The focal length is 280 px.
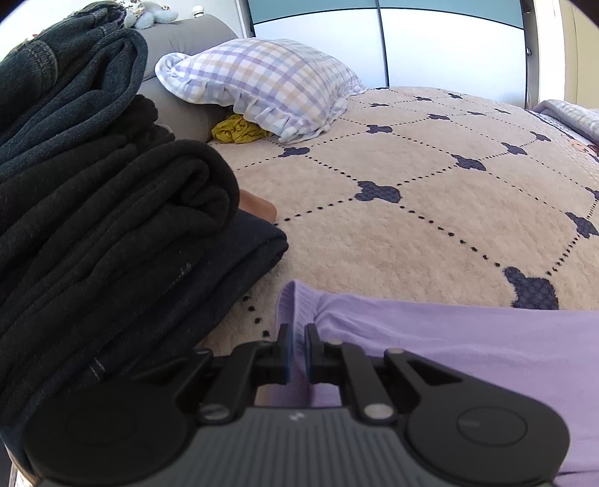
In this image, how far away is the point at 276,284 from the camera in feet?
0.795

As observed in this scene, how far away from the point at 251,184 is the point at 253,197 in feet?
0.402

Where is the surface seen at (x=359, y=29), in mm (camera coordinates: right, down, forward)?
(345, -1276, 1095)

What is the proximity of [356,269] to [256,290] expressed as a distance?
9.0cm

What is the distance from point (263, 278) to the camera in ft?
0.821

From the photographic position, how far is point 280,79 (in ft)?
1.665

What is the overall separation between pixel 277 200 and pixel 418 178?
7.96 inches

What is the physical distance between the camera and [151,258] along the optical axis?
0.125m

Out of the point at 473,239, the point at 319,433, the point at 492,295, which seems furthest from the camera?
the point at 473,239

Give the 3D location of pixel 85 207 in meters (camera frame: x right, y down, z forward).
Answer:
(-0.097, -0.026, 0.101)

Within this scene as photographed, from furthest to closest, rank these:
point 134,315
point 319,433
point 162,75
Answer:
point 162,75 → point 134,315 → point 319,433

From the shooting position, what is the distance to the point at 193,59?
0.505 m

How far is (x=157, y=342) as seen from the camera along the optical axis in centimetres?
13.8

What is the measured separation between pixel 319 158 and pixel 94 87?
0.389 m

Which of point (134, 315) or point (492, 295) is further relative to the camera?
point (492, 295)

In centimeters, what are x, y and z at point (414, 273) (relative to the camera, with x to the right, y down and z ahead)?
(10.3, 0.9, 23.0)

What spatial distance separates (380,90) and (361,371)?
114.6cm

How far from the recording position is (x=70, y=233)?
0.313 feet

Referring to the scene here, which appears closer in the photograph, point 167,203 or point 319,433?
point 319,433

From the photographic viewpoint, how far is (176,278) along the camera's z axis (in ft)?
0.495

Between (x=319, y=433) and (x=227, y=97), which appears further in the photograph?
(x=227, y=97)

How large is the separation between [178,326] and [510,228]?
13.32 inches

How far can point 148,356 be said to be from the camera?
13.2 centimetres
